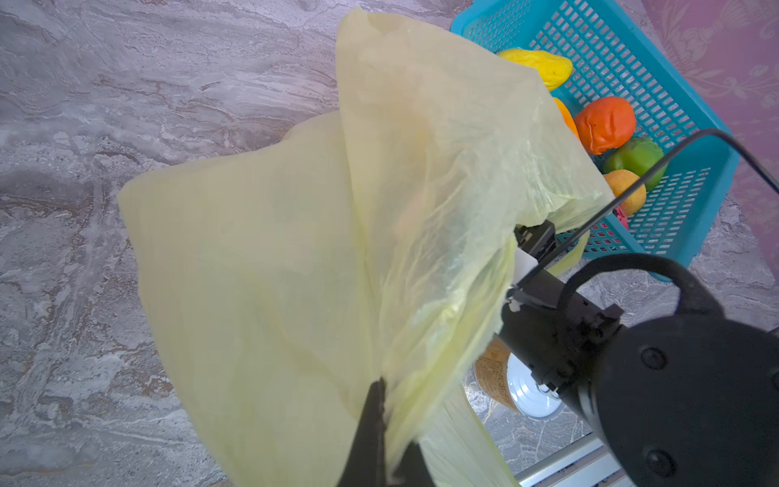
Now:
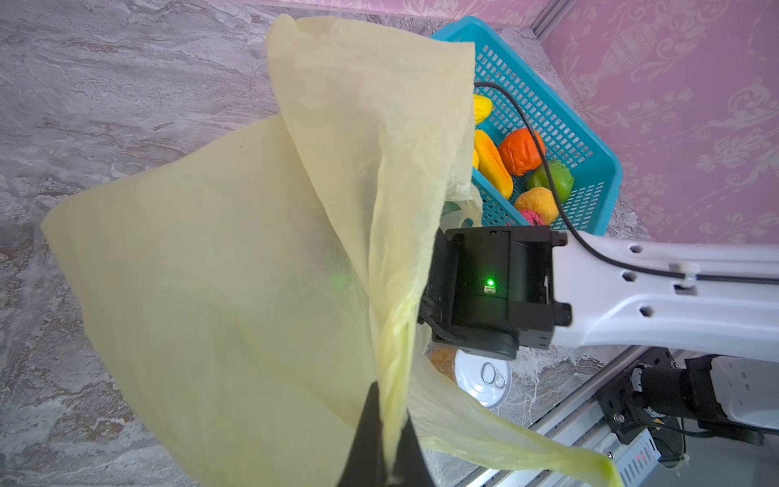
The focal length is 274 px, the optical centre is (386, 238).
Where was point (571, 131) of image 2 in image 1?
[673, 102]
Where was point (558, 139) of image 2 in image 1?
[653, 111]
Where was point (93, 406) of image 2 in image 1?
[147, 364]
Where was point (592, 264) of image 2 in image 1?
moved
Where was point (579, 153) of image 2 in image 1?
[680, 130]
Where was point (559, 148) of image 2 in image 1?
[652, 122]
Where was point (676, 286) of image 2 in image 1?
out of view
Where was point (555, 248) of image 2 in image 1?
moved
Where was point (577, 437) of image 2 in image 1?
hidden
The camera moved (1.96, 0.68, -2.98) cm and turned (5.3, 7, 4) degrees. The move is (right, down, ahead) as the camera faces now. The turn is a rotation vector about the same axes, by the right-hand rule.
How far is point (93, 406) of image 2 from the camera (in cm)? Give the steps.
Match in image 1: (147, 364)
Lens distortion: small, but non-square pixels can throw off triangulation
Depth by eye ≈ 24.1 cm
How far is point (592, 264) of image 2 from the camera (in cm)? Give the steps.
Match in image 1: it moved, so can't triangulate
Depth by eye ≈ 16.5 cm
